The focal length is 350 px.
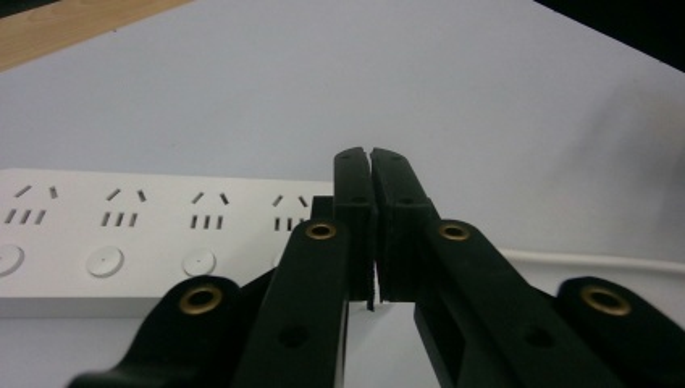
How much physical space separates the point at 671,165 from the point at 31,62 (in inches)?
20.63

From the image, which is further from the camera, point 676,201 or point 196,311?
point 676,201

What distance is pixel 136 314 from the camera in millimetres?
171

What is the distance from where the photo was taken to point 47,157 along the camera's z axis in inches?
8.71

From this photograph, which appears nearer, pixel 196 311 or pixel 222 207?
pixel 196 311

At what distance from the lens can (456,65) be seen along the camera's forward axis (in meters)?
0.333

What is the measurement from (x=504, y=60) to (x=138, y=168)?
1.120ft

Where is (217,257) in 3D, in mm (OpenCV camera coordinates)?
(-60, 31, 169)

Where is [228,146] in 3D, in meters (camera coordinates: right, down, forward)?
(-0.079, -0.033, 0.245)

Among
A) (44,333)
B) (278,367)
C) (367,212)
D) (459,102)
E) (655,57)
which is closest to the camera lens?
(278,367)

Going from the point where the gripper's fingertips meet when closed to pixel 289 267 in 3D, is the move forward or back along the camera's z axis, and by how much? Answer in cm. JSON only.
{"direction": "back", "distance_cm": 4.8}

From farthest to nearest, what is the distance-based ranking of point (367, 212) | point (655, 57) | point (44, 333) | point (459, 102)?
point (655, 57)
point (459, 102)
point (44, 333)
point (367, 212)

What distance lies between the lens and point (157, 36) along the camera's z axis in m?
0.302

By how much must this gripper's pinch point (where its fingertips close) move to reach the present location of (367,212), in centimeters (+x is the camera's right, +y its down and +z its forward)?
(-0.5, -0.2, -3.1)

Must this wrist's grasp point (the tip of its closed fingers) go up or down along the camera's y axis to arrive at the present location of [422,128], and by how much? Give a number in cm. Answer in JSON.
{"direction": "up", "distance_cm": 5.9}

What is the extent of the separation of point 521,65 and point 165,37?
33.6 cm

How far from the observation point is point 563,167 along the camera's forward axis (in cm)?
27.8

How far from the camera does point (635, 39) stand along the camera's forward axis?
40.6cm

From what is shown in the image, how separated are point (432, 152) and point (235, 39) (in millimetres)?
202

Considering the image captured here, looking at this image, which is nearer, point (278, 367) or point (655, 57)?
point (278, 367)

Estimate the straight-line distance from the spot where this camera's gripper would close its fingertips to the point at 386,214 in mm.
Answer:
31

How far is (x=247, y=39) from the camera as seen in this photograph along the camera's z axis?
0.316m

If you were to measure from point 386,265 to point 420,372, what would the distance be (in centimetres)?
12.7

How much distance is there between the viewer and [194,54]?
295 mm

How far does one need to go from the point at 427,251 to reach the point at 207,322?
0.044 m

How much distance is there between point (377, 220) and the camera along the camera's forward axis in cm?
8.3

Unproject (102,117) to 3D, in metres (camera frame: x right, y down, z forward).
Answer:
(-0.168, -0.054, 0.245)
